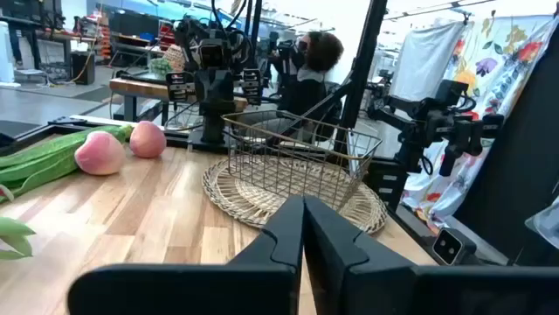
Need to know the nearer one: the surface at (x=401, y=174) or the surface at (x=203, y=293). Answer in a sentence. The surface at (x=203, y=293) is nearer the lens.
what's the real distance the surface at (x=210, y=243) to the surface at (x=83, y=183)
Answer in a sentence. My estimate is 0.267m.
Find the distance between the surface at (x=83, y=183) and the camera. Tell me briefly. Estimated at 0.478m.
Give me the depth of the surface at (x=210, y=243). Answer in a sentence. The camera is 0.389m from the surface at (x=210, y=243).
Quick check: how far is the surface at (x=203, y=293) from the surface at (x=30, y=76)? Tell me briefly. 6.095m or so.
